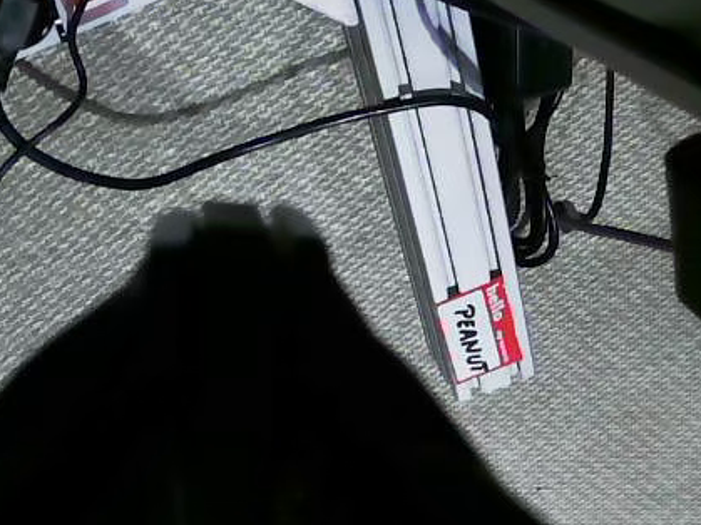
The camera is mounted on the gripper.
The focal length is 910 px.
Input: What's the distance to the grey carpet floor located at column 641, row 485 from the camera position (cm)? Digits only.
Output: 90.0
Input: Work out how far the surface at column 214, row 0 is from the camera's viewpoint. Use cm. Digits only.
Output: 55.4
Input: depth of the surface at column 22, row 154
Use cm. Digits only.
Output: 55.9
